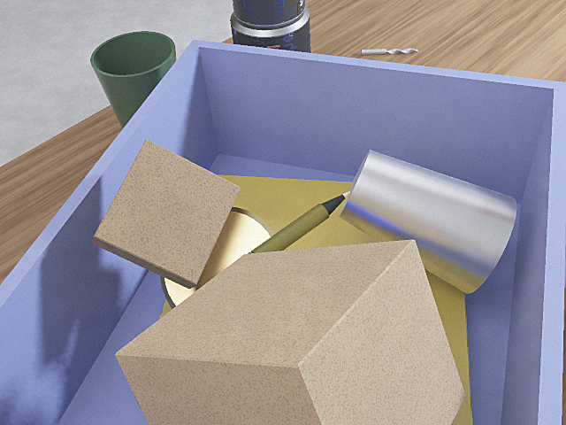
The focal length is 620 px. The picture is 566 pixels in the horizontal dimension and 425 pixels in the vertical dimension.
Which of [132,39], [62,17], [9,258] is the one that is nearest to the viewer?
[9,258]

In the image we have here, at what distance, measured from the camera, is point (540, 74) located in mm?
667

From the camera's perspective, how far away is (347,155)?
556 millimetres

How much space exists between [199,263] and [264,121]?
0.212 metres

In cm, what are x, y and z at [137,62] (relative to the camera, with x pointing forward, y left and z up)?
(61.1, 14.3, 14.7)

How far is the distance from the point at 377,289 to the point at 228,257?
17.1 centimetres

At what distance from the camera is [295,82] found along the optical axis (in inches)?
20.39

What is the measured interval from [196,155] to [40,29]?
5.763 ft

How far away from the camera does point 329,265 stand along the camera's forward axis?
11.64 inches

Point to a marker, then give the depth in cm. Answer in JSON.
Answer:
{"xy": [300, 226], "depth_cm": 40.4}

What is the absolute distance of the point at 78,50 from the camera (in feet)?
6.389

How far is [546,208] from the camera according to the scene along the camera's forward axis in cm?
37.3

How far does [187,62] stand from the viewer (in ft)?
1.664

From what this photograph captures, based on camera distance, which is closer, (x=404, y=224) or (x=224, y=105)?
(x=404, y=224)

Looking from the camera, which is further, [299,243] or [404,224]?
[299,243]

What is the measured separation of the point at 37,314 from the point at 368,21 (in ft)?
1.816

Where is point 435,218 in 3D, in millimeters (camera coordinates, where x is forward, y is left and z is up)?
(400, -98, -4)

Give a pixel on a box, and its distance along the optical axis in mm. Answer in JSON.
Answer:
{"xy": [166, 215], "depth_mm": 383}

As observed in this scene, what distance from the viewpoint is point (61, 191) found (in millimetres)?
588
